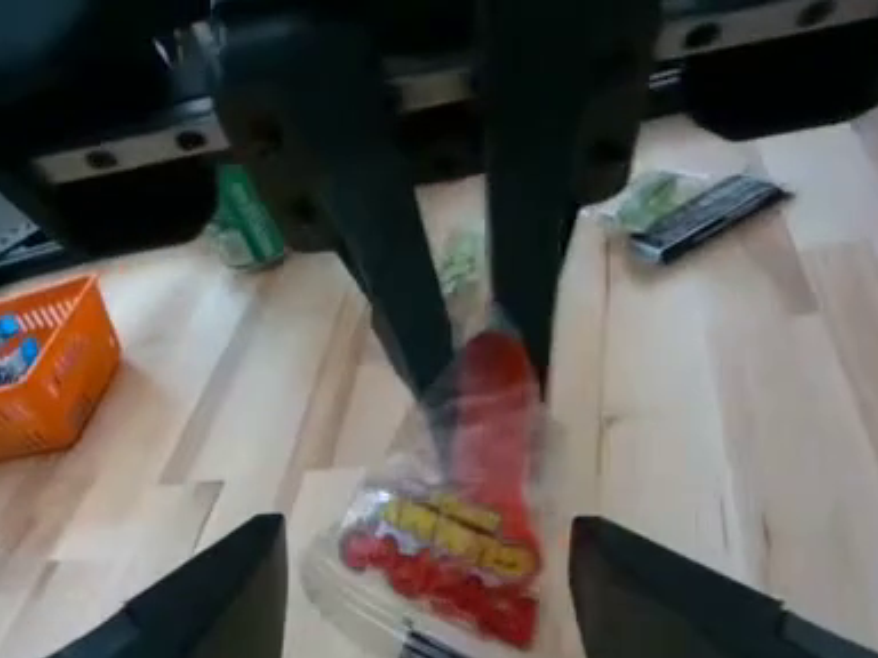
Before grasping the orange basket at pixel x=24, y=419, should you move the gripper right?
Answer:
nope
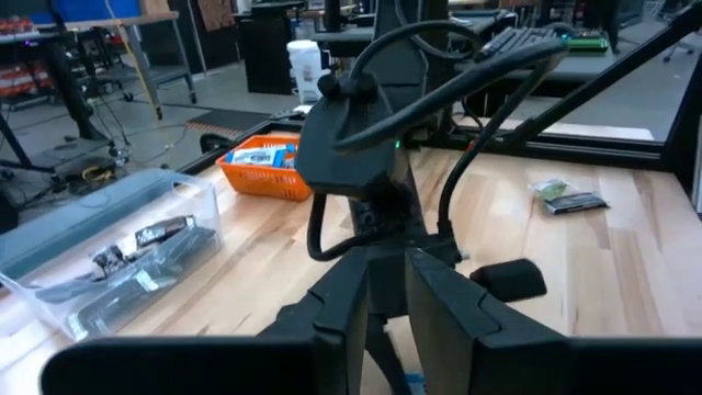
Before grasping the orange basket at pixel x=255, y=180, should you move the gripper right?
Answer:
nope
